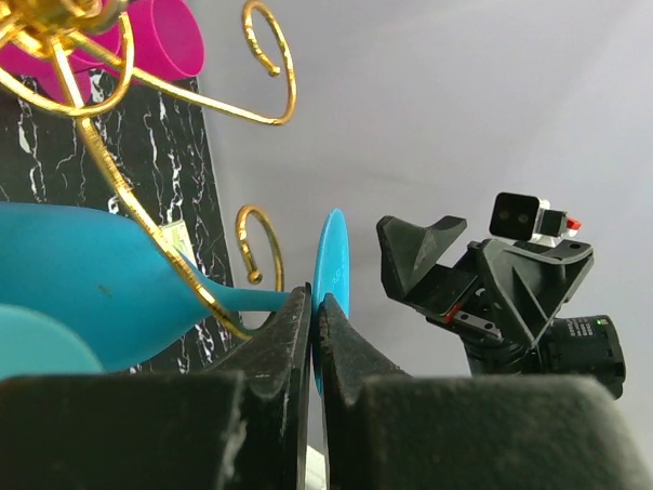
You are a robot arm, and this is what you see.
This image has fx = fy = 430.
Operator: If you stretched a string from the surface at (x=154, y=362) straight to the surface at (x=414, y=302), how long would it be?
A: 392 millimeters
B: 224 millimeters
Robot: A
Operator: How far off is the surface at (x=408, y=302) from whoever took this picture?
A: 610 millimeters
B: 345 millimeters
C: 1916 millimeters
D: 1082 millimeters
Robot: B
Operator: Any idea how far the surface at (x=572, y=95) is from the surface at (x=537, y=188)?
A: 205 millimeters
B: 134 millimeters
C: 313 millimeters
D: 479 millimeters
Robot: B
Operator: Where along the depth axis is the surface at (x=537, y=188), counting from the camera?
A: 623 millimeters
B: 390 millimeters
Robot: A
Operator: Along the camera's depth axis, how much farther is the surface at (x=133, y=111) than the surface at (x=142, y=314)?
A: 428 millimeters
B: 2059 millimeters
C: 1220 millimeters
D: 722 millimeters
Robot: A
Operator: Looking at this photo, what's the depth of the surface at (x=572, y=95)?
A: 589 millimeters
B: 1061 millimeters
C: 1913 millimeters
D: 327 millimeters
Robot: A
